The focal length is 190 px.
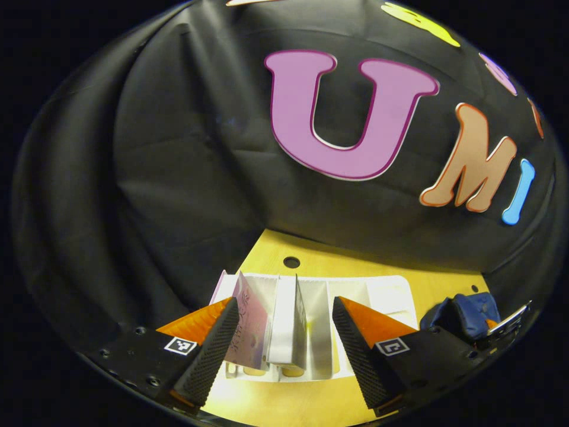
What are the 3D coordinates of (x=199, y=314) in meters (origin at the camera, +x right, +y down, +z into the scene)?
(-0.059, 0.078, 0.104)

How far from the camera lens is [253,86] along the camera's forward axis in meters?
0.308

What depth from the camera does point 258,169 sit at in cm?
45.9

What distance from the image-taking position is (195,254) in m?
0.606

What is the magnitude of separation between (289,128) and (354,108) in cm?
14.3

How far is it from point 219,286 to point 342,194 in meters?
0.351

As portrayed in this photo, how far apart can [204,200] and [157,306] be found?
1.522ft

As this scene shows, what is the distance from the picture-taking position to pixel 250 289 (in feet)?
0.950

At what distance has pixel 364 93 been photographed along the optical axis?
0.253m

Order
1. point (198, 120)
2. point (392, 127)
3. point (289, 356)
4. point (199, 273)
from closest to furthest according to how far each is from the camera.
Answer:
point (289, 356) < point (392, 127) < point (198, 120) < point (199, 273)

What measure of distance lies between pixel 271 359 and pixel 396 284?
30.0 cm

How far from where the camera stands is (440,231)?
42.7cm

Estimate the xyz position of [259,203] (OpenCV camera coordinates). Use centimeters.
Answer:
(-7.6, -3.4, 56.9)

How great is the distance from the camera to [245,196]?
56.0 cm

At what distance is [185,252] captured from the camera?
0.578 metres

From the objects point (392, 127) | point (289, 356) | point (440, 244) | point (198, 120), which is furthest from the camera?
point (440, 244)

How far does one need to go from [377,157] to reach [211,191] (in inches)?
17.07

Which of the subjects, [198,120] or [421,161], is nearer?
[421,161]

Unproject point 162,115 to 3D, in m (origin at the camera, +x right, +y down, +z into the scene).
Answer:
(-0.278, -0.252, 0.310)

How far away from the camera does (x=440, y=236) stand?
0.439m

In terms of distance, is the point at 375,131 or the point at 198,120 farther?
the point at 198,120

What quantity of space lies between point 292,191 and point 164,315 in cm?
66.8

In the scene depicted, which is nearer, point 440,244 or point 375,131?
point 375,131
